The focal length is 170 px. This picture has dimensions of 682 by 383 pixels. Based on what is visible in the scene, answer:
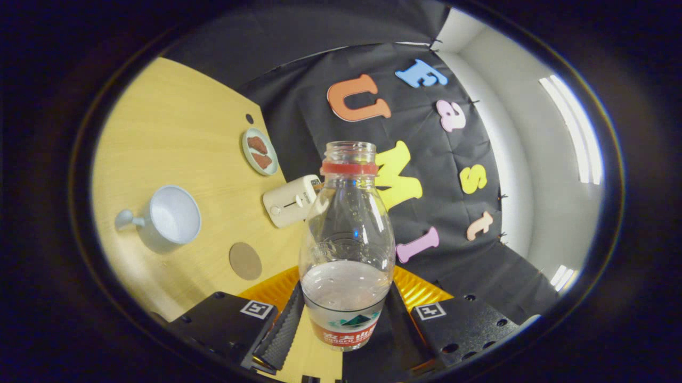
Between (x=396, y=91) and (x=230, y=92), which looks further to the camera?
(x=396, y=91)

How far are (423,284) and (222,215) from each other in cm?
37.2

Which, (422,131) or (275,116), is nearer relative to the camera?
(275,116)

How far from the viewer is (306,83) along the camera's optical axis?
697 mm

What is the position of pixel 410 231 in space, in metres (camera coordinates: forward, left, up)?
(0.918, -0.363, -0.216)

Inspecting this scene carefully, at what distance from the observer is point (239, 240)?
0.314 metres

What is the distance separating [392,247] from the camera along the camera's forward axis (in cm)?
9.5

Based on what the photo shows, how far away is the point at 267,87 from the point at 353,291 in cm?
103.4

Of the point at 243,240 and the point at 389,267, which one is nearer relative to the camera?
the point at 389,267

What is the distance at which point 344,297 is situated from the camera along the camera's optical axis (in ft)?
0.274

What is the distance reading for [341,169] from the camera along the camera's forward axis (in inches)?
3.44

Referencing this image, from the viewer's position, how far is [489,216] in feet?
3.292

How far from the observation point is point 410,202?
2.923ft

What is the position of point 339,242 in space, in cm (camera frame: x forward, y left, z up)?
(8.6, 0.3, -2.6)

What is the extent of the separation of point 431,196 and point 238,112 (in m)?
1.066

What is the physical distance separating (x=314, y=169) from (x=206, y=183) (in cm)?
54.1

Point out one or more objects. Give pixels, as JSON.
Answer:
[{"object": "cup", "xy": [169, 218]}]

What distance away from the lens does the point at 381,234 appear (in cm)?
9.0
